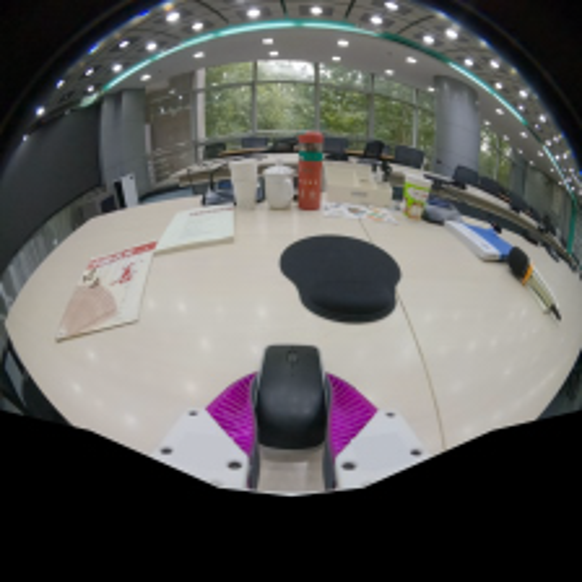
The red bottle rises 0.205 metres from the table.
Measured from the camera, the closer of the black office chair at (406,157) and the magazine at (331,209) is the magazine.
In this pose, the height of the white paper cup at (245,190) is 0.083 metres.
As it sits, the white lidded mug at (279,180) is 0.113 metres tall.
